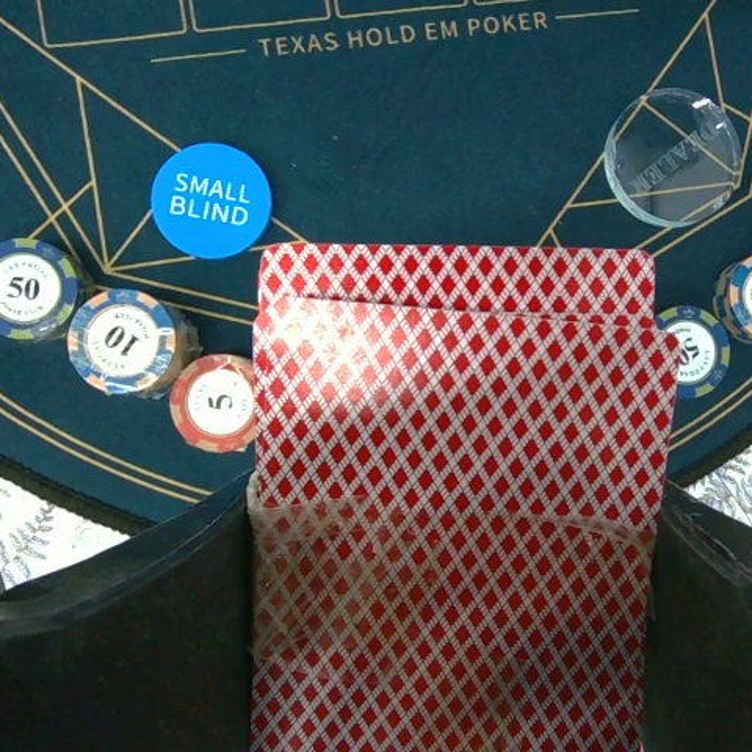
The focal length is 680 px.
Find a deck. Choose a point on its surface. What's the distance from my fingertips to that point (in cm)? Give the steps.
Where the fingertips would meet: at (450, 467), depth: about 14.9 cm
Deck: at (456, 423), depth: about 10.5 cm
Ahead = object depth - fingertip depth = 10.5 - 14.9 = -4.4 cm
Right of the fingertips: about 0.1 cm
Down from the fingertips: about -1.2 cm
Straight-line distance = sqrt(ahead^2 + right^2 + down^2) = sqrt((-4.4)^2 + 0.1^2 + (-1.2)^2) = 4.6 cm
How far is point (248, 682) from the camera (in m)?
0.073
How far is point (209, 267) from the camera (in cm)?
29.3
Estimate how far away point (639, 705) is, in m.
0.073
